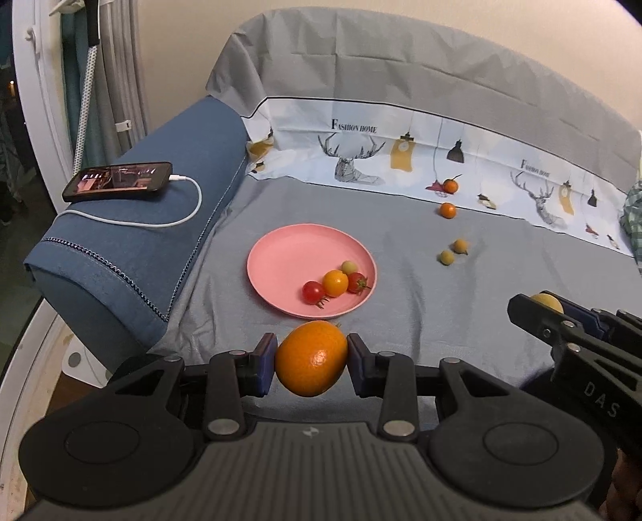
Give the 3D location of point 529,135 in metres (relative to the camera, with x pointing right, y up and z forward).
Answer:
(0.660, 0.406, 0.671)

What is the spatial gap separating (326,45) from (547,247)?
755 millimetres

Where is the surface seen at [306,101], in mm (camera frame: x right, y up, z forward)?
(-18, 429, 685)

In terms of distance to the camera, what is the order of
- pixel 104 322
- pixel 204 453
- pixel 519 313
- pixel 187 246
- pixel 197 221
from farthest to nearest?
pixel 197 221, pixel 187 246, pixel 104 322, pixel 519 313, pixel 204 453

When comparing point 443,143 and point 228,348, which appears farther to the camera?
point 443,143

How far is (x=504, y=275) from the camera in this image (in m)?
0.50

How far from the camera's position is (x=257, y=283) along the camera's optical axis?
16.94 inches

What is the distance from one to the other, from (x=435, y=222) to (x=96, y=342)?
662mm

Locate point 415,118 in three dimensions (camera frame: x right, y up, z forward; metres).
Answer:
(0.271, 0.397, 0.688)

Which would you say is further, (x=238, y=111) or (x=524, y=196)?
(x=524, y=196)

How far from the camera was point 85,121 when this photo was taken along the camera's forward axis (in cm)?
53.1

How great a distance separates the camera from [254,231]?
0.52 m

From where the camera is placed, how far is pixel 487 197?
0.71m

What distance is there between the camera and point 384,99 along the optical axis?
2.187 feet

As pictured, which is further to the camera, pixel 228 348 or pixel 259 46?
pixel 259 46

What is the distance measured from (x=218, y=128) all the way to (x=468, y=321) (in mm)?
599

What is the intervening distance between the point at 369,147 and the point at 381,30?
1.097ft

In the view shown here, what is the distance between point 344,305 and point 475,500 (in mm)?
393

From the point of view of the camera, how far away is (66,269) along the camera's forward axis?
23.3 cm

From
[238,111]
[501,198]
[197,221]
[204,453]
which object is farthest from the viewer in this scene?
[501,198]

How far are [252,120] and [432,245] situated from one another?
505 millimetres

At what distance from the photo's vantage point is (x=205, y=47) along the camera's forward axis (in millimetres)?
744

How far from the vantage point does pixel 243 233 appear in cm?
51.5
